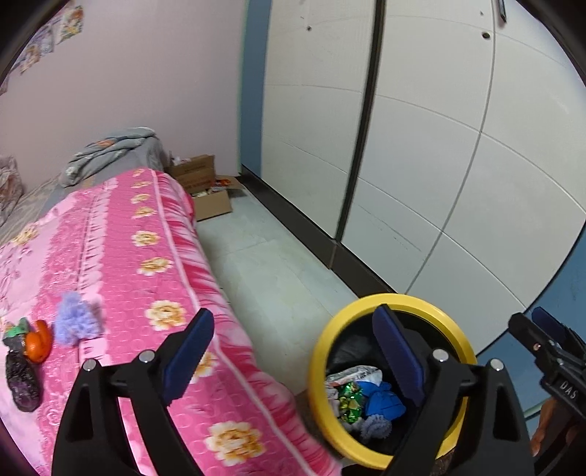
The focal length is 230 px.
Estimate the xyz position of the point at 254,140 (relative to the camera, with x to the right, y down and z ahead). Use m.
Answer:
(-0.254, -0.711, 1.340)

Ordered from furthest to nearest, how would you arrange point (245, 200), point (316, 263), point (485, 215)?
point (245, 200)
point (316, 263)
point (485, 215)

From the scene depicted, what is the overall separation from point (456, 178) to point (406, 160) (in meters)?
0.167

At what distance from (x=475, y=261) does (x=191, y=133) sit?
1.700 m

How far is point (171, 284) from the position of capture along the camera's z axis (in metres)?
0.272

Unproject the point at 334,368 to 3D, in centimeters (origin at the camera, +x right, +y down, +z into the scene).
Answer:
(9.3, 26.6, 44.5)

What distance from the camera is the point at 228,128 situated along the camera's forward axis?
1.434 metres

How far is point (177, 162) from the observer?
113.9 centimetres

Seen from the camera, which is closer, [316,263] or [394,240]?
[394,240]

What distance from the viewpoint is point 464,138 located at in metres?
0.395

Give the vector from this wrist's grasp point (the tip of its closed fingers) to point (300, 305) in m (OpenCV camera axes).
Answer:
(0.032, 0.208, 0.816)

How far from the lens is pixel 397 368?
0.255 ft

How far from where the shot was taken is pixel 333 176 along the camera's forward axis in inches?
34.29

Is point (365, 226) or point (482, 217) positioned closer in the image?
point (482, 217)

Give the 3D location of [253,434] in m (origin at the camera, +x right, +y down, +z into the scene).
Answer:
(-0.036, 0.167, 0.150)

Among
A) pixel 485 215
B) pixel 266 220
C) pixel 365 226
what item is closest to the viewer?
pixel 485 215

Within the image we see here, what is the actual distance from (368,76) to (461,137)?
1.189 ft

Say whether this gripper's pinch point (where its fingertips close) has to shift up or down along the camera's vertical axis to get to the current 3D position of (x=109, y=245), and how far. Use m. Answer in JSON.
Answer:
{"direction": "up", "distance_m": 0.042}

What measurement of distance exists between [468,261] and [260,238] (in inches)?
40.78

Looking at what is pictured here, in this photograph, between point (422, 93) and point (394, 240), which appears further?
point (394, 240)

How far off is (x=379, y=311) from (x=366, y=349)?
14.74 inches

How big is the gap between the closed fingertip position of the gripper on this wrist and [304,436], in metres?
0.167

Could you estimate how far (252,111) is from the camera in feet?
4.050

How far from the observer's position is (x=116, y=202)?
1.332 feet

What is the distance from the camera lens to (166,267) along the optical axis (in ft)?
0.961

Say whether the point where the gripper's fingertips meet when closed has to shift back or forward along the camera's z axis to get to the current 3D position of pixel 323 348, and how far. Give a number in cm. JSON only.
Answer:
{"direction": "forward", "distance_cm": 12.9}

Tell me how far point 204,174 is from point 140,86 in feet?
2.617
